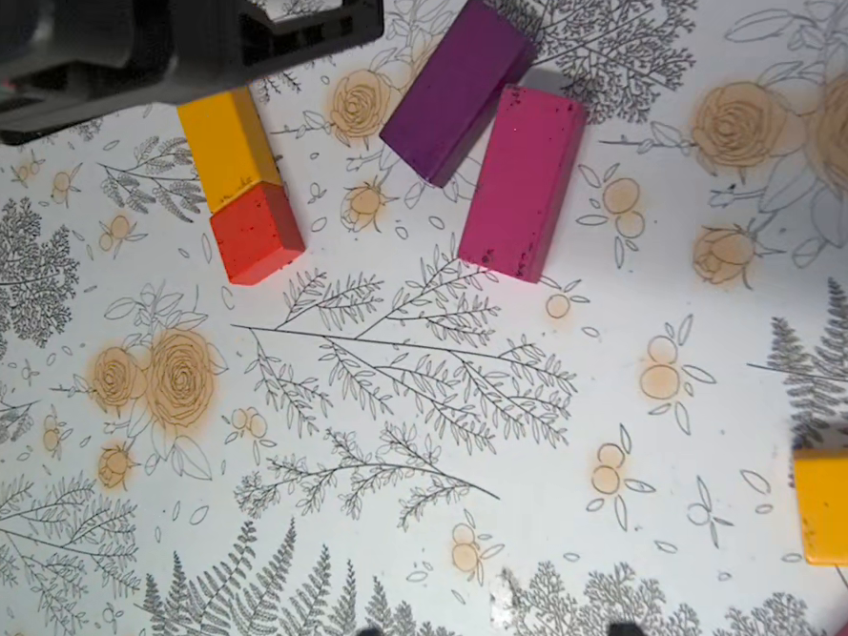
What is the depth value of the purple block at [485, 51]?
Approximately 0.230m
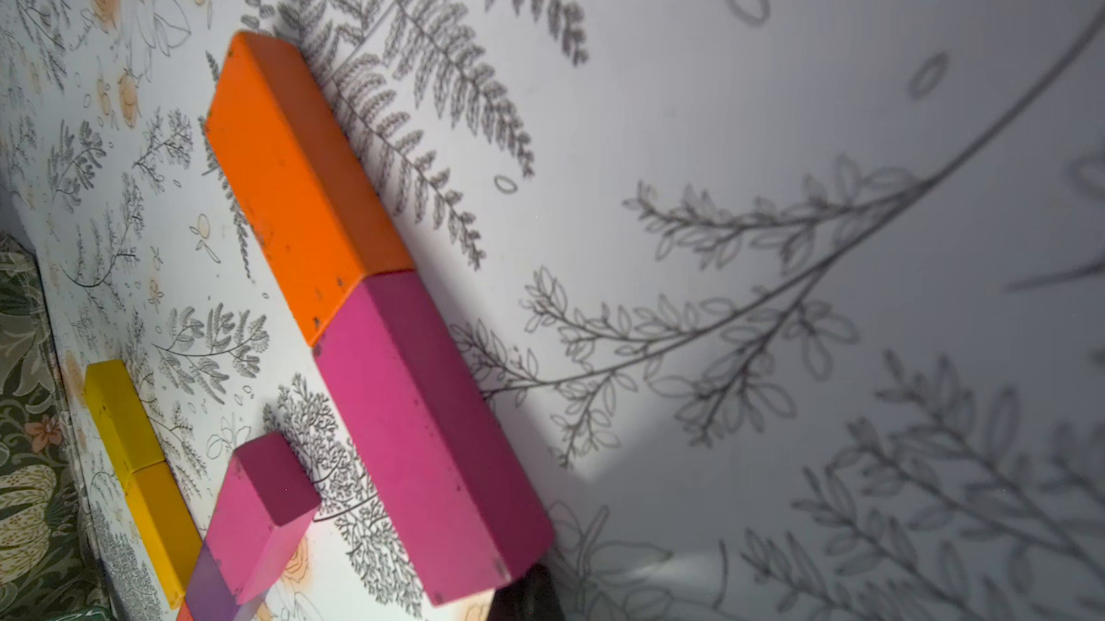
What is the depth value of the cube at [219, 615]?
Approximately 0.178m
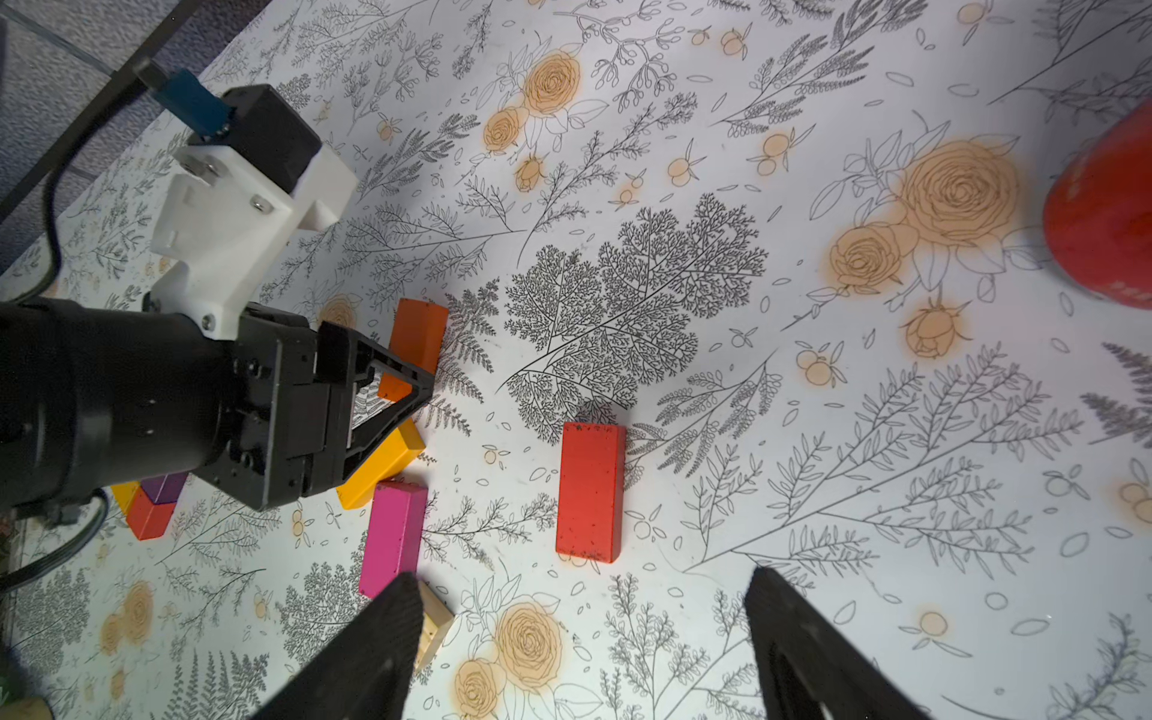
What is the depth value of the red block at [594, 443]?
Approximately 0.199m
